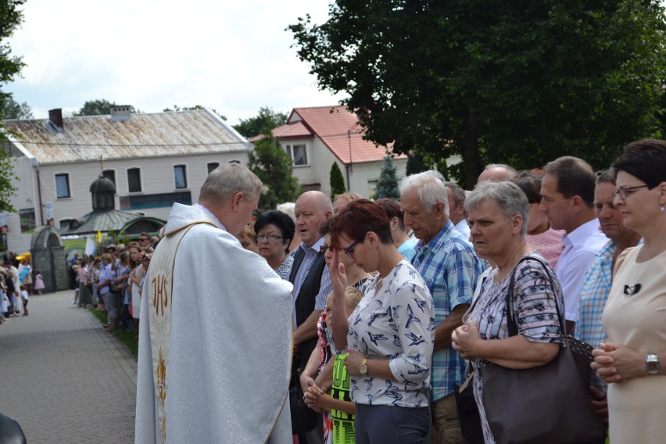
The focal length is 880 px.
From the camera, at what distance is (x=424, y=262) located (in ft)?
17.3

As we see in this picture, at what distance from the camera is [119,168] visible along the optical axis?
63469 mm

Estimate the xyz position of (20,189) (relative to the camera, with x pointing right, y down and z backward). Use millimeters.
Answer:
(-21777, -2262, -61219)

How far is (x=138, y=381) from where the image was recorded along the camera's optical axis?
5.29 metres

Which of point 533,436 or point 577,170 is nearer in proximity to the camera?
point 533,436

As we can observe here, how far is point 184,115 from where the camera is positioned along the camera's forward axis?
226 ft

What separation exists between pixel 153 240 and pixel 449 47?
12066 mm

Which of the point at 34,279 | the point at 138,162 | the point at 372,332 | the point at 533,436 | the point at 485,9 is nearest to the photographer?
the point at 533,436

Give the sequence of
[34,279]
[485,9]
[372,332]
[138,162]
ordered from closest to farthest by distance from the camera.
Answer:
[372,332]
[485,9]
[34,279]
[138,162]

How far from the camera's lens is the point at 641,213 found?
3551mm

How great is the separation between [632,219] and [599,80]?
74.5 feet

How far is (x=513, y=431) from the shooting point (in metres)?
3.62

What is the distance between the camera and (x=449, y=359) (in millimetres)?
5039

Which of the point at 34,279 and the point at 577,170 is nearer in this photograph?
the point at 577,170

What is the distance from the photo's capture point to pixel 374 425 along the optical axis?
4539 mm

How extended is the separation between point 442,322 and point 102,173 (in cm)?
5709

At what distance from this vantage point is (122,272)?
2312cm

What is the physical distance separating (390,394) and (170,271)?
4.55ft

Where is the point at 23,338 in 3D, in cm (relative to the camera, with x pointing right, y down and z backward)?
(-828, 312, -2345)

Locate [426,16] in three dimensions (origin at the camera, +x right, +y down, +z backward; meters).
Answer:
(2.81, -6.20, -26.44)

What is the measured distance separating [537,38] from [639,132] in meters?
4.64

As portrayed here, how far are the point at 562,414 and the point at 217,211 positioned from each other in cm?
225
